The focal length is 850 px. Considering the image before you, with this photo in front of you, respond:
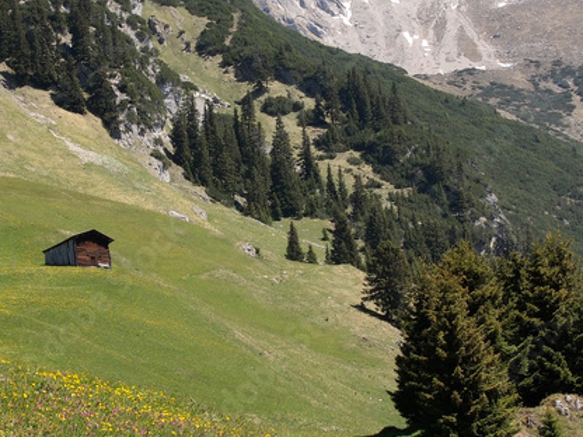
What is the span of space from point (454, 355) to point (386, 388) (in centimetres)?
3379

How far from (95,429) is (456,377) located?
27.8 meters

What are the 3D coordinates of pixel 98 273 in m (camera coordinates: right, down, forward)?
(-17.27, 4.99, 74.56)

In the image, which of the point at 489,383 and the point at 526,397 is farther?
the point at 526,397

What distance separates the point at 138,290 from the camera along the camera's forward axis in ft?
241

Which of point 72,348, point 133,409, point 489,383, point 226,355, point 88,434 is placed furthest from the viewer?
point 226,355

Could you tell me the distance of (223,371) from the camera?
208 feet

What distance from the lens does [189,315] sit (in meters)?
72.8

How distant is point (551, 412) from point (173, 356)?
84.2ft

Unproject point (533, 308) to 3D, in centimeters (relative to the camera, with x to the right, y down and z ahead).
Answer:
(1644, 621, 6257)

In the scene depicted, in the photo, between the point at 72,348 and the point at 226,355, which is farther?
the point at 226,355

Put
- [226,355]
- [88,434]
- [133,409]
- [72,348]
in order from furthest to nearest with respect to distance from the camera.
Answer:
[226,355] → [72,348] → [133,409] → [88,434]

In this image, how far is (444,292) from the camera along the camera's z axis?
53.8 metres

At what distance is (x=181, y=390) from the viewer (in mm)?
56118

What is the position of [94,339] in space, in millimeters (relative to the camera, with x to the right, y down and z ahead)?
(-13812, 8490, 58521)

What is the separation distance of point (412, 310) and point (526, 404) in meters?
10.8

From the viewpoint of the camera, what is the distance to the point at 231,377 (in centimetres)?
6327

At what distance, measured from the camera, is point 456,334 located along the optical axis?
156ft

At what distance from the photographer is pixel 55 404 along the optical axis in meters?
25.1

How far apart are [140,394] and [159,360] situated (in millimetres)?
23482

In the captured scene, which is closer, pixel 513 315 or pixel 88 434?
pixel 88 434

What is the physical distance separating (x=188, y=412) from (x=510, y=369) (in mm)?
34275

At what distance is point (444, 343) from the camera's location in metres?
47.7
